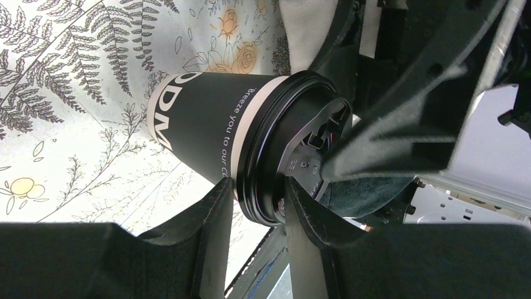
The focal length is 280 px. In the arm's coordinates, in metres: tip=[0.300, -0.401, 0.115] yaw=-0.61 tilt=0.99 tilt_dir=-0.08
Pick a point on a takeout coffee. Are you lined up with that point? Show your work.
Takeout coffee: pixel (207, 123)
Going straight down, the gripper lands at: (168, 141)
Gap right in the picture ≈ -0.002 m
Gap up in the picture ≈ 0.024 m
Picture right, in the arm's axes = (cos(yaw), sin(yaw)) = (cos(-0.61), sin(-0.61)) = (0.820, -0.573)
Picture up, in the arm's axes = (-sin(yaw), cos(yaw)) = (0.573, 0.820)
Move = gap right × picture right + gap up × picture up = -0.002 × (0.820, -0.573) + 0.024 × (0.573, 0.820) = (0.012, 0.021) m
New position = tip + move = (0.300, -0.401) + (0.012, 0.021) = (0.312, -0.380) m
Distance to move = √(0.012² + 0.021²) = 0.024 m
Lined up (within 0.02 m)? 0.024 ≥ 0.02, so no
